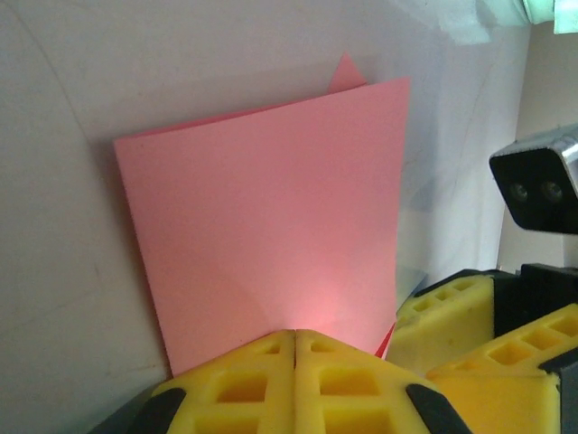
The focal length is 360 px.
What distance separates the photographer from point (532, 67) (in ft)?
1.480

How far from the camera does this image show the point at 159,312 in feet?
0.212

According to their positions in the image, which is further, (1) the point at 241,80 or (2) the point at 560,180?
(2) the point at 560,180

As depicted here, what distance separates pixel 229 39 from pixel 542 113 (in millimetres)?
552

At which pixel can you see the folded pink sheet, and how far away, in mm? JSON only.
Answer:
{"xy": [271, 217], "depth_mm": 84}

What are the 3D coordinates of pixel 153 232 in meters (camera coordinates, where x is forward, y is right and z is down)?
(0.061, -0.023, 0.003)

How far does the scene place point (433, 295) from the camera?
0.595 feet

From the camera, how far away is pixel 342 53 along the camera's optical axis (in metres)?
0.100

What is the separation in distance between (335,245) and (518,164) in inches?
4.16

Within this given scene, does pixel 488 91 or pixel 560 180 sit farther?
pixel 488 91

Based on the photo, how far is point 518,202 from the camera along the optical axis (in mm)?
170

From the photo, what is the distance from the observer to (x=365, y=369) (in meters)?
0.070

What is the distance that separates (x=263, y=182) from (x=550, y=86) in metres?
0.548

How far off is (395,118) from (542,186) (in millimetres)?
78

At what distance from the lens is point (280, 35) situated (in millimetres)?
79

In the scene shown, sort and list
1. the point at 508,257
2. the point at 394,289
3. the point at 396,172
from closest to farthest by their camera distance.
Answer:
the point at 396,172, the point at 394,289, the point at 508,257

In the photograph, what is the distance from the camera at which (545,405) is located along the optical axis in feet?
0.332

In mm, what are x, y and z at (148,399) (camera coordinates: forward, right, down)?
(66, -27, 34)
